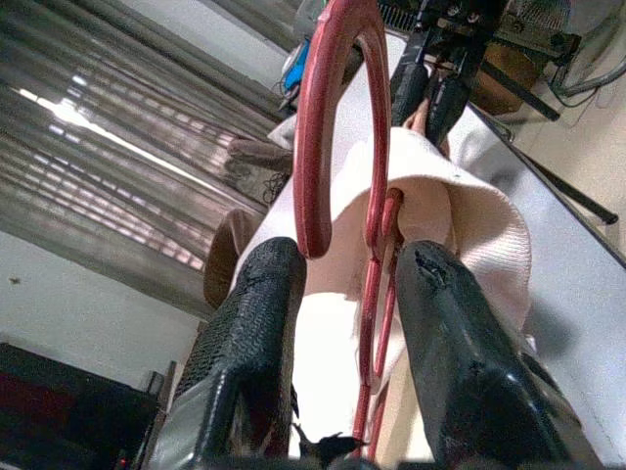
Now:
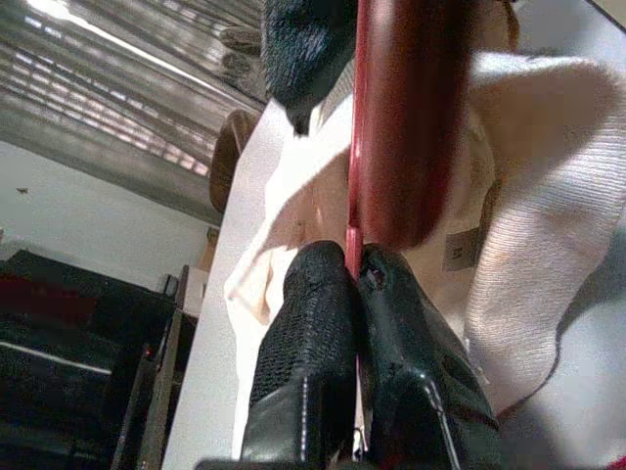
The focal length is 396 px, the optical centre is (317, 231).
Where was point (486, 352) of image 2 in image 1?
hidden
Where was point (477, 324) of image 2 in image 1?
hidden
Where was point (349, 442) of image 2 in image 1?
on the gripper
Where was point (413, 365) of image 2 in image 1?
on the gripper
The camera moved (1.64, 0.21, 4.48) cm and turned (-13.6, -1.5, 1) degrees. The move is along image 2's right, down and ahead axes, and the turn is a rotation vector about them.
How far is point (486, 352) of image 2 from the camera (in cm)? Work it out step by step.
In image 1: hidden, so can't triangulate
Depth by eye ~ 11.9 cm
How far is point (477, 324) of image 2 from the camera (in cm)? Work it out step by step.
In image 1: hidden, so can't triangulate
Depth by eye ~ 12.0 cm
